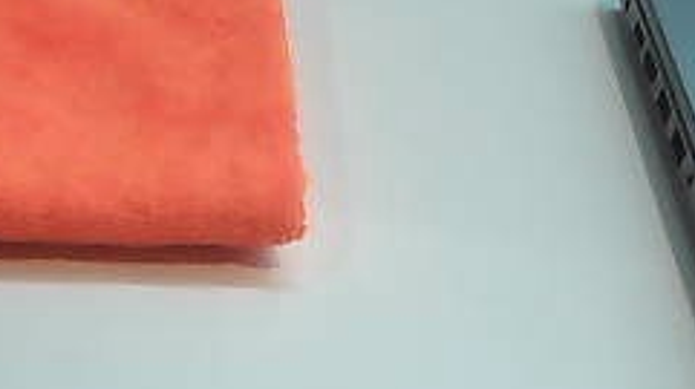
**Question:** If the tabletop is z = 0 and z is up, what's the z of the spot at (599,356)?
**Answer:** Its height is 0.0 centimeters.

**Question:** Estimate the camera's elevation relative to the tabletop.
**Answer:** It's 20.6 centimeters up.

